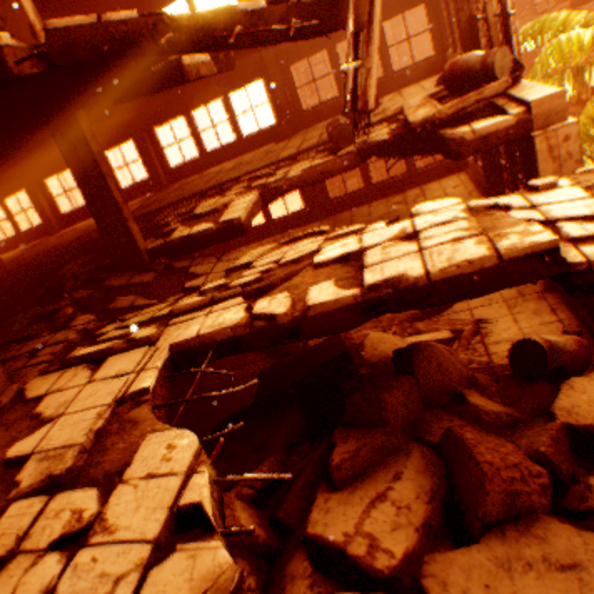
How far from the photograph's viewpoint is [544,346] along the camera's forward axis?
23.6 feet

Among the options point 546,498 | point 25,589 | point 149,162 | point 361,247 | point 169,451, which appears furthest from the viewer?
point 149,162

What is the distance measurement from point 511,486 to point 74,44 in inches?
223

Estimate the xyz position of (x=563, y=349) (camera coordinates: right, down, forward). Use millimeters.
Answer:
(3275, 735, 7346)

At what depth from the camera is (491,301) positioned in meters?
10.3

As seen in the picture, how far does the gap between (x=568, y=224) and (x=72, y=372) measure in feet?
16.9

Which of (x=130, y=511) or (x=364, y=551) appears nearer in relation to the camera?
(x=130, y=511)

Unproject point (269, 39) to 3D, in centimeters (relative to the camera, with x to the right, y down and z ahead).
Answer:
(-34, -257, 588)

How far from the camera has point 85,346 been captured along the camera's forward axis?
6.62m

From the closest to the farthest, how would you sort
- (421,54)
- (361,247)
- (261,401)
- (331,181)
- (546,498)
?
(546,498) → (361,247) → (261,401) → (421,54) → (331,181)

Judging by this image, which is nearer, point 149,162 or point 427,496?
point 427,496

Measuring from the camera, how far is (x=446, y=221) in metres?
5.91

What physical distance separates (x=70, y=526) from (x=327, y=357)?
4535mm

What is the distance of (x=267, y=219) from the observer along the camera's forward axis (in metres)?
20.1

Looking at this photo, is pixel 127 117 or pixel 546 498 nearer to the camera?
pixel 546 498

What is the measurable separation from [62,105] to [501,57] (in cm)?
694

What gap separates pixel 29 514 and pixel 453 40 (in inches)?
639

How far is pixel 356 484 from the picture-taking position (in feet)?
17.7

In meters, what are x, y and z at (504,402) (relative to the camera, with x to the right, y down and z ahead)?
(2.53, 1.38, 7.07)

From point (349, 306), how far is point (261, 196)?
7.25 m

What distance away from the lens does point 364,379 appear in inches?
249

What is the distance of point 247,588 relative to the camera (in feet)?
7.81

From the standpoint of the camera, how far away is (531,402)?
7036 millimetres
